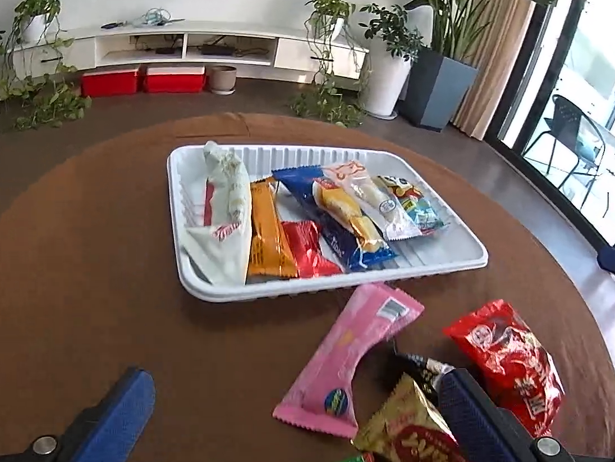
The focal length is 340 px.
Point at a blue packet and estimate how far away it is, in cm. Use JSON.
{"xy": [354, 238], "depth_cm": 29.9}
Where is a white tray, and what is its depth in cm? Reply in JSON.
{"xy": [451, 250], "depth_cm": 35.3}
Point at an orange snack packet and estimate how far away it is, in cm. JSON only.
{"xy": [270, 250], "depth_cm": 27.5}
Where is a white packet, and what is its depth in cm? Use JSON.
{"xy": [351, 175], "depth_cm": 34.9}
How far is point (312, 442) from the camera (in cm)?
19.6
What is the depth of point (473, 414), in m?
0.081
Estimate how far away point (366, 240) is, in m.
0.298
